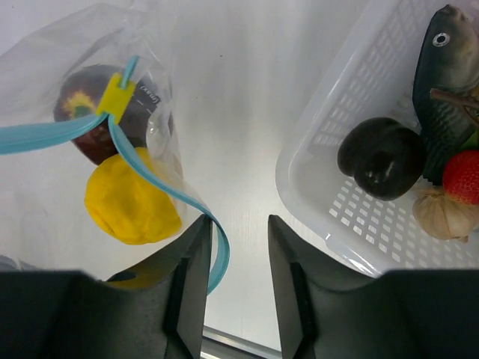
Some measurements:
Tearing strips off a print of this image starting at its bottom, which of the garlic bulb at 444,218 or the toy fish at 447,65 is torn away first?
the garlic bulb
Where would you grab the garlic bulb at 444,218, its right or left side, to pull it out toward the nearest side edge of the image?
right
